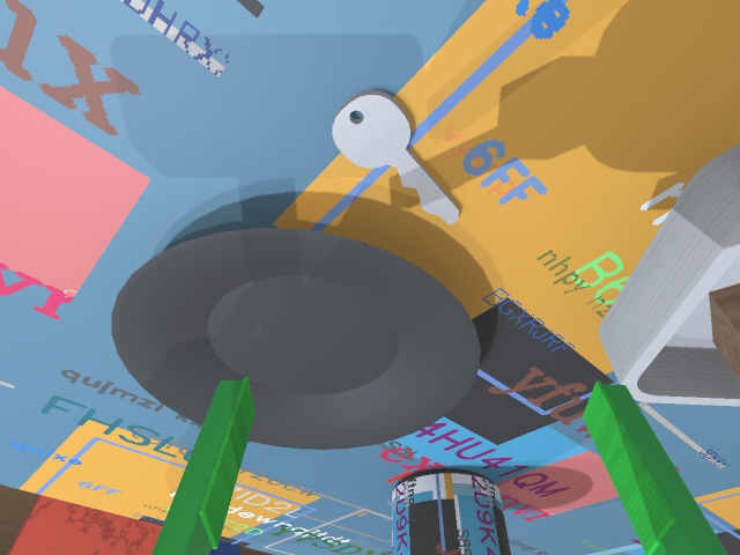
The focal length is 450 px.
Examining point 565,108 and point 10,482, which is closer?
point 565,108

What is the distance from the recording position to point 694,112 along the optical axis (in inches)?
5.02

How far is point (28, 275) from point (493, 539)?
274mm

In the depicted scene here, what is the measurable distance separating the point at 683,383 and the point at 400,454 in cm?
16.1

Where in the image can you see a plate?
(297,335)

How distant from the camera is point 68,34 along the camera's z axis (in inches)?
4.58

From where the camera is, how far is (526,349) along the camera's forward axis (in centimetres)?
20.5

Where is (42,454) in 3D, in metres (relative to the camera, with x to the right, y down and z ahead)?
(-0.212, 0.115, 0.291)

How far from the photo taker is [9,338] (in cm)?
20.6

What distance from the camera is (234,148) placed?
13.8cm

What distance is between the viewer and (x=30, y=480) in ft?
1.053

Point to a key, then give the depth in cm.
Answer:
(387,147), 13.3 cm

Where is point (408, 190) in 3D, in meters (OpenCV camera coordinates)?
(0.013, -0.029, 0.147)

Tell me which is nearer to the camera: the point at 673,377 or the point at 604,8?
the point at 604,8

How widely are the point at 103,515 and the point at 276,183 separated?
98.26 inches

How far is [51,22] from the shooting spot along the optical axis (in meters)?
0.115

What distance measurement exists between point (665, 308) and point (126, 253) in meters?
0.192

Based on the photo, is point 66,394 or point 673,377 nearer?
point 673,377

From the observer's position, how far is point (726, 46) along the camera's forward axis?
115 millimetres
